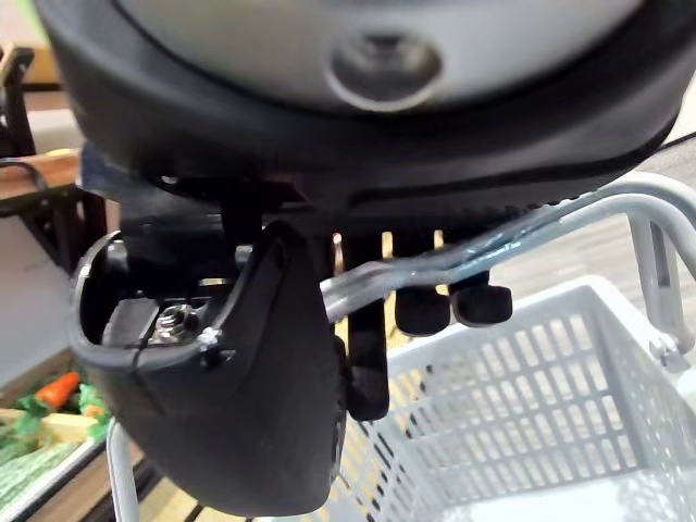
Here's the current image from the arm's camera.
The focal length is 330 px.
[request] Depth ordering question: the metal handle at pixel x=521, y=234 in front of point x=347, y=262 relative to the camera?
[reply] yes
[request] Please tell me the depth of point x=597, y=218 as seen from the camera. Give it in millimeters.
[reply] I'd say 101 millimeters.
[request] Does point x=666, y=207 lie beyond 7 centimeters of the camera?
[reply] yes
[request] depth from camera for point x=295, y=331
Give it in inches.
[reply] Estimated at 2.6 inches.
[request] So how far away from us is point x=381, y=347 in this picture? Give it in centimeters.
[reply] Estimated at 11.5 centimeters.
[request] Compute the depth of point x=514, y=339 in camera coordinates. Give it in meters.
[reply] Maybe 0.296 meters.
